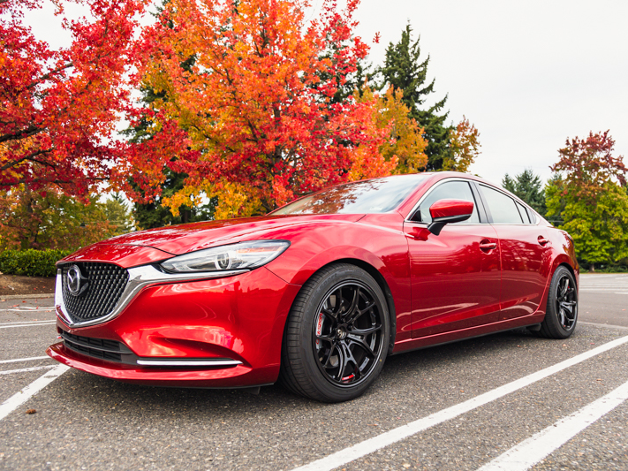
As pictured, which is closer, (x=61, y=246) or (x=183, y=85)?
(x=183, y=85)

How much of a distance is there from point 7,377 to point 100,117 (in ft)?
24.9

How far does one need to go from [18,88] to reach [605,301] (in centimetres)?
1250

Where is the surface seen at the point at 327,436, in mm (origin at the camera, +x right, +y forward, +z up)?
(64, 2212, -963)

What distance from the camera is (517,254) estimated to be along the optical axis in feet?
13.3

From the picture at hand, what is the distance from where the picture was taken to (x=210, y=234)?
2.64 m

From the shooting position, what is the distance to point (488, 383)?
309 centimetres

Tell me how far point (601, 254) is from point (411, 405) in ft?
142

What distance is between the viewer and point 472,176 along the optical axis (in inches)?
168

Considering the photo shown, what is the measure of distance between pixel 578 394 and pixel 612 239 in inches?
1687

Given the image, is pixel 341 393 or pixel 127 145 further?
pixel 127 145

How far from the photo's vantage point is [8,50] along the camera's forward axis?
937 centimetres

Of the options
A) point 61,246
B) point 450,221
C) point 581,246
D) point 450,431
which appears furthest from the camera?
point 581,246

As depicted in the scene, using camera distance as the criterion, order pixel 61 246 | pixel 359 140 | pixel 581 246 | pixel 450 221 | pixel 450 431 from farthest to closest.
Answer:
pixel 581 246 → pixel 61 246 → pixel 359 140 → pixel 450 221 → pixel 450 431

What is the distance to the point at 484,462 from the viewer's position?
1946 mm

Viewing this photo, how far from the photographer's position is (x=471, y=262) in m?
3.54

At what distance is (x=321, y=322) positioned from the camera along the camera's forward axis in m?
2.65

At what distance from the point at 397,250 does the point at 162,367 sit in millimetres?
1604

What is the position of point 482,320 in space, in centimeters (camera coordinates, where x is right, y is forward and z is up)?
(135, 367, -68)

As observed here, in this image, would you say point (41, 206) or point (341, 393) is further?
point (41, 206)

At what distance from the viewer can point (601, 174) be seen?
3867 centimetres

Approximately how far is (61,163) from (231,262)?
9857 mm

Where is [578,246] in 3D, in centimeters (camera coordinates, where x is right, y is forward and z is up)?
(2281, 3926, -92)
